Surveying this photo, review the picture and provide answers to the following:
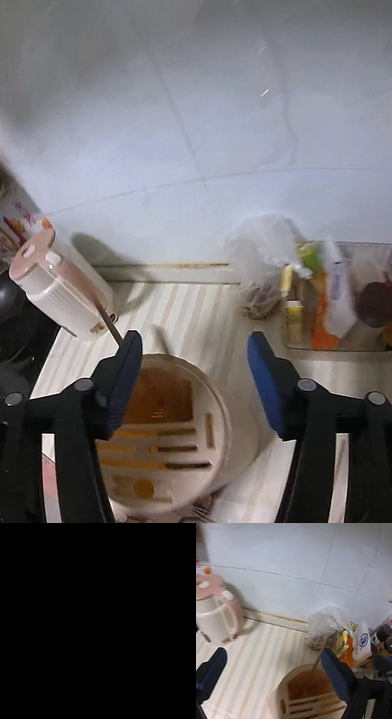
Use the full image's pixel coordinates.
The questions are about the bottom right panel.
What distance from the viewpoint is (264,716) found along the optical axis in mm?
305

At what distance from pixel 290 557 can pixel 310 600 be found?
0.523ft

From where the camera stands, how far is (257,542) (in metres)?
0.297

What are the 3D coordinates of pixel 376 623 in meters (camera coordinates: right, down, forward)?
(0.338, 0.014, 0.451)

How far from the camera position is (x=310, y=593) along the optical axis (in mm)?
408

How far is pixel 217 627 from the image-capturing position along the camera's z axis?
1.158 ft

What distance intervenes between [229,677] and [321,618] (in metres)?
0.368

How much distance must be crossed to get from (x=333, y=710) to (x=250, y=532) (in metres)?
0.449

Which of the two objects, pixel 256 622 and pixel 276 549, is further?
pixel 256 622

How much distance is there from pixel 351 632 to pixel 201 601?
0.434m

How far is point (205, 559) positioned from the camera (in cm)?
34.4

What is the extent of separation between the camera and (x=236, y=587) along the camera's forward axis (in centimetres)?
43.3

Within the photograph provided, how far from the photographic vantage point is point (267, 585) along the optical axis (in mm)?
408

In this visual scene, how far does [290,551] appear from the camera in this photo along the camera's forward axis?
1.019ft

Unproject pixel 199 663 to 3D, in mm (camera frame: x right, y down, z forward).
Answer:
(-333, 163, 356)

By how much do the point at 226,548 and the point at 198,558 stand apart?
0.150 metres

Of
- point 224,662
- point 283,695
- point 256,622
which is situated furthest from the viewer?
point 256,622

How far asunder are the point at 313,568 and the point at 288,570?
2.84 inches

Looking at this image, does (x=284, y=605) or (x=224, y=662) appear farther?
(x=284, y=605)

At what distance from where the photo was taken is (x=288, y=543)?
0.962 ft

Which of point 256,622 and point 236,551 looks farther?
point 256,622

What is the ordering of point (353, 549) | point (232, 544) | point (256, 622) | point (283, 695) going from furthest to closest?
point (256, 622), point (232, 544), point (353, 549), point (283, 695)

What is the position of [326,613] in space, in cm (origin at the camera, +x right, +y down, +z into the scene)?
(10.9, -2.4, 41.6)
